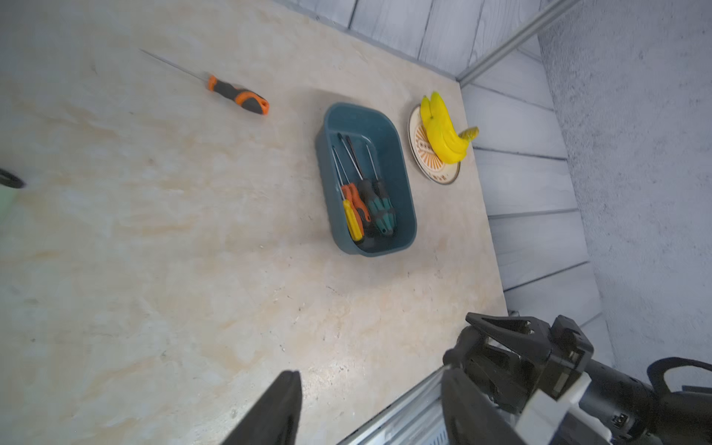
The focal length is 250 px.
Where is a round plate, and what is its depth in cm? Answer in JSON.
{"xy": [441, 172], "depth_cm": 63.6}
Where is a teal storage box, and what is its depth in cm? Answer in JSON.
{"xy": [364, 124], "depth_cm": 47.5}
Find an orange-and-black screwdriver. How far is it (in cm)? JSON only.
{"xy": [246, 98], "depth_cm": 36.0}
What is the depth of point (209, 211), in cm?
32.9
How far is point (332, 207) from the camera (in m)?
0.398
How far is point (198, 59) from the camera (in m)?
0.350
